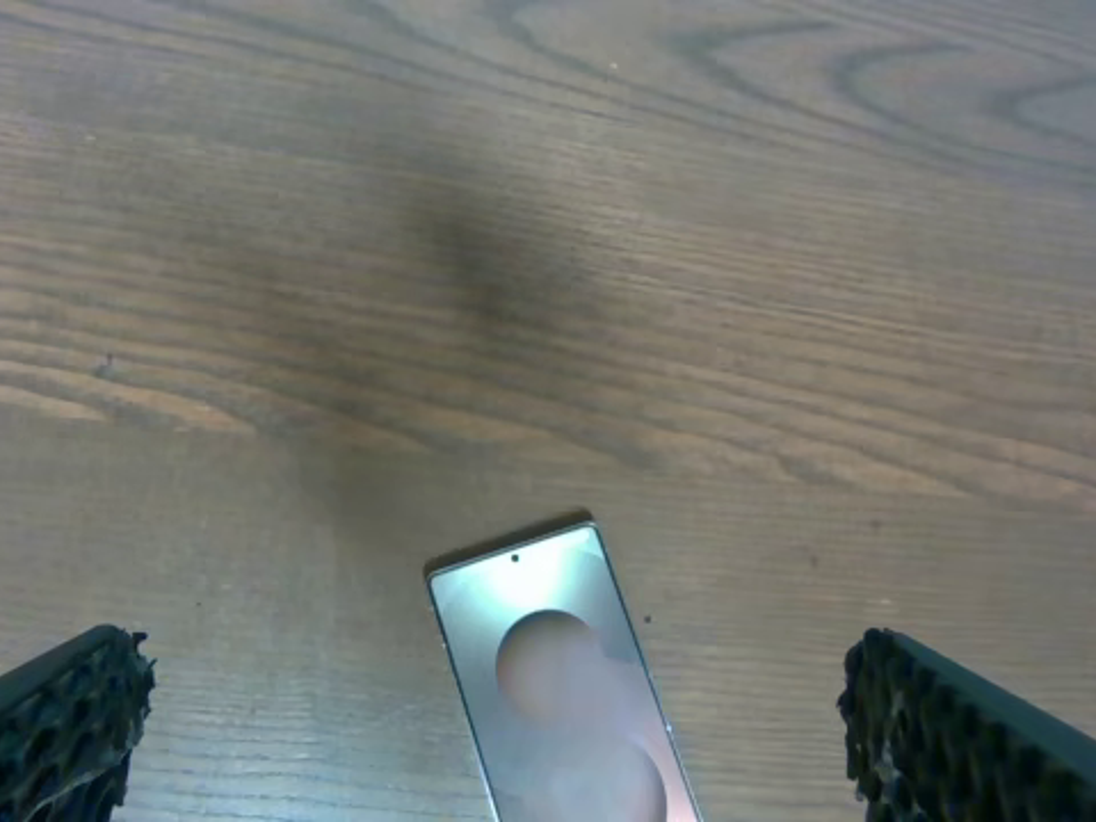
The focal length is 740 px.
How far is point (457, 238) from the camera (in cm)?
35.8
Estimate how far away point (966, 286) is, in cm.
40.1
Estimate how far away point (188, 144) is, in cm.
34.9
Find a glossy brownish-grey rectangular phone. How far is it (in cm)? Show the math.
Position in the image: (571, 729)
Endpoints: (471, 721), (645, 666)
Apparent size = √((645 − 471)² + (721 − 666)²) = 182 px
Physical size ≈ 7.3 cm
Depth = focal length × physical size / apparent size = 740 × 7.3 / 182 = 29.7 cm
